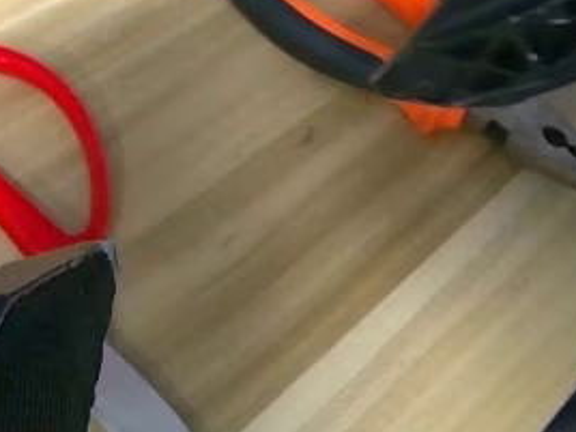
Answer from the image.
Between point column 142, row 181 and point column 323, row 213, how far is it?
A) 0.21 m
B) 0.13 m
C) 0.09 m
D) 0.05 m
D)
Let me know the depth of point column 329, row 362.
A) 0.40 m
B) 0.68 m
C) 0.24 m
C)
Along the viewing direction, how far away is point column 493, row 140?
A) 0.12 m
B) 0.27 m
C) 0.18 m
B)
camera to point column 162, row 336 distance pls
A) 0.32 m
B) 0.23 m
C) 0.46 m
B)
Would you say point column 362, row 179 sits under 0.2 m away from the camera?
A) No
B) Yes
A)
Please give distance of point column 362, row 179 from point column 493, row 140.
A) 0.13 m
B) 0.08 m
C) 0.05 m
C)
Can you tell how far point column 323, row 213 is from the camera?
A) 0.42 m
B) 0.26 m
B)
